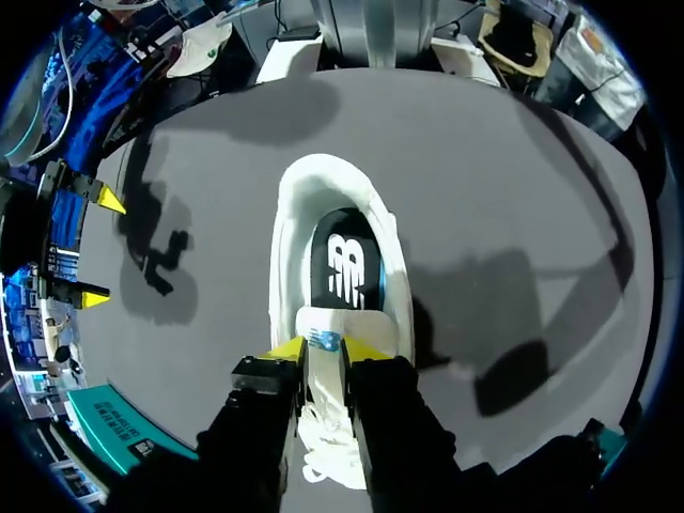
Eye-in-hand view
d_depth(the point at [410, 80], the point at [436, 402]) (cm) = 5.4
the point at [438, 294] farther than the point at [291, 274] by (cm) = 5.6
more distant of the point at [439, 78] / the point at [511, 208] = point at [439, 78]
the point at [481, 161] z distance from camera (cm) = 20.3
point-to-point distance the point at [438, 294]–the point at [291, 274] (cm) = 13.9
